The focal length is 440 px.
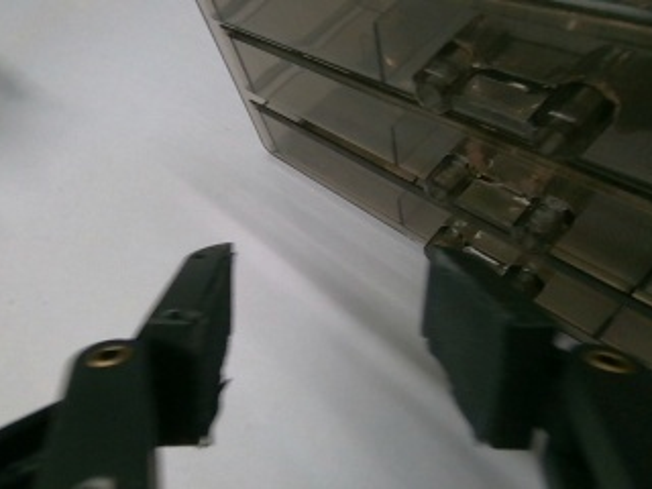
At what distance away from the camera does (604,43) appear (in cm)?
7.4

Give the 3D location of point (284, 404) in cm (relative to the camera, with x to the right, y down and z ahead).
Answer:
(-1.5, 5.6, 15.4)

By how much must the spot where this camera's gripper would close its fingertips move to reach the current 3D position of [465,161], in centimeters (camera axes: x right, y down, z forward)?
(3.8, -2.8, 0.7)

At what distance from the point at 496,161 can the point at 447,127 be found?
1.5 centimetres

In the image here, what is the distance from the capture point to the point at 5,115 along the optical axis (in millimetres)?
306

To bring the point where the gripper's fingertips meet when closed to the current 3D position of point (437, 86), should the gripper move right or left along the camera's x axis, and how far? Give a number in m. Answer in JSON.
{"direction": "right", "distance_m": 0.024}

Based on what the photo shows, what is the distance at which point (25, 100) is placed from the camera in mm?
309

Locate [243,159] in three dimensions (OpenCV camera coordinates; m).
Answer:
(-0.042, -0.043, 0.220)

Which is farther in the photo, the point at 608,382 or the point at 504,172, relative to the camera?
the point at 504,172

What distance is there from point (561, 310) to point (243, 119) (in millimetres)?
176

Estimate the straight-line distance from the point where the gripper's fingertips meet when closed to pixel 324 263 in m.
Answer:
0.066

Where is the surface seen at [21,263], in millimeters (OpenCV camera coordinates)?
(-163, 10, 222)

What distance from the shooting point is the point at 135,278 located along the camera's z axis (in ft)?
0.651

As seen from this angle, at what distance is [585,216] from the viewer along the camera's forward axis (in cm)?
10.5

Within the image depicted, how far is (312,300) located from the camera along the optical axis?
0.172 metres

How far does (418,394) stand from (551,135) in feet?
0.311

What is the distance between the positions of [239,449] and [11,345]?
130mm

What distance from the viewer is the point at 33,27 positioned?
0.374m

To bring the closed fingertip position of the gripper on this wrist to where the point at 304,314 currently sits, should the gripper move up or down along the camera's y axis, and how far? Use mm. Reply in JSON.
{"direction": "down", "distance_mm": 20}

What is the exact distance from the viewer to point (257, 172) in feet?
0.700

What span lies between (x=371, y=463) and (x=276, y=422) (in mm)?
34

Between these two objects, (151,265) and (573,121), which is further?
(151,265)

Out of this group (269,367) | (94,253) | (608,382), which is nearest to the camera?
(608,382)

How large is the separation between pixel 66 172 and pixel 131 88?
7.1 centimetres

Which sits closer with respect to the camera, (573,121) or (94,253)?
(573,121)

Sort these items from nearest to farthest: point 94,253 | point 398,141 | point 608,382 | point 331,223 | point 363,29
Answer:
point 608,382, point 363,29, point 398,141, point 331,223, point 94,253

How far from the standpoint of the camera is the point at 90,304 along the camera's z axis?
19.7 centimetres
